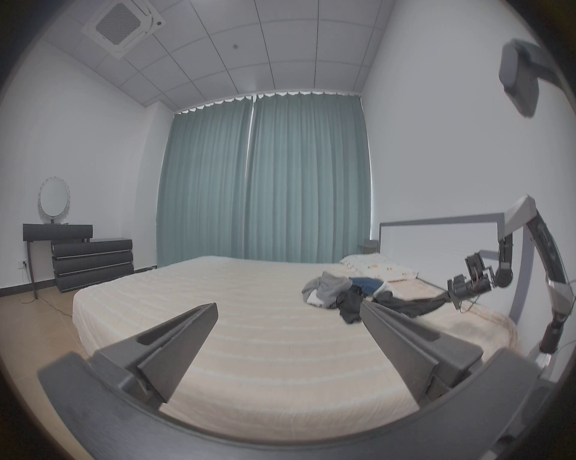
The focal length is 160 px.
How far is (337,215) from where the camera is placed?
193.7cm

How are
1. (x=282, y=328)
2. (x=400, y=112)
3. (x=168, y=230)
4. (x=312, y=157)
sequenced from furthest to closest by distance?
(x=168, y=230)
(x=312, y=157)
(x=400, y=112)
(x=282, y=328)

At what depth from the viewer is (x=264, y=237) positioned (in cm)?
201.5

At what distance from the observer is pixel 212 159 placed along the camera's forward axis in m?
2.09

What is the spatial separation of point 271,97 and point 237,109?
0.58m

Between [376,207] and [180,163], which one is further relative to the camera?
[180,163]

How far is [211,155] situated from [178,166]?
654mm

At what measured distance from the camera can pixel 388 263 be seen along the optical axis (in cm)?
107.8

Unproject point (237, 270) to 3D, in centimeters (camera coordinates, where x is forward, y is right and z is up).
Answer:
(124.1, -41.8, -33.9)

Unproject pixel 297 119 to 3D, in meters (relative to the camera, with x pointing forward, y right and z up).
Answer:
(1.966, 0.143, 1.604)

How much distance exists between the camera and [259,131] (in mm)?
2018

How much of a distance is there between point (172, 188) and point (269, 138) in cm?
176.9

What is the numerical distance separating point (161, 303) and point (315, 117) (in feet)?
8.53

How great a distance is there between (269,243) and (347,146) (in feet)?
5.59

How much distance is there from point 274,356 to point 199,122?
317.4 cm

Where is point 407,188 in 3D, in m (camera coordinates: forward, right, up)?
(1.103, 1.029, 0.356)

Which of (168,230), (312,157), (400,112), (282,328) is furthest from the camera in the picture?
(168,230)

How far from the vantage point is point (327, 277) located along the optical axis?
0.77 m

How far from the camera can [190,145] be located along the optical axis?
6.999 feet

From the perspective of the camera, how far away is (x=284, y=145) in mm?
1986

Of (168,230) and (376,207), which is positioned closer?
(376,207)

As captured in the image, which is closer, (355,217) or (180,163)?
(355,217)

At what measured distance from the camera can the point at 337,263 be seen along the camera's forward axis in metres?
1.60
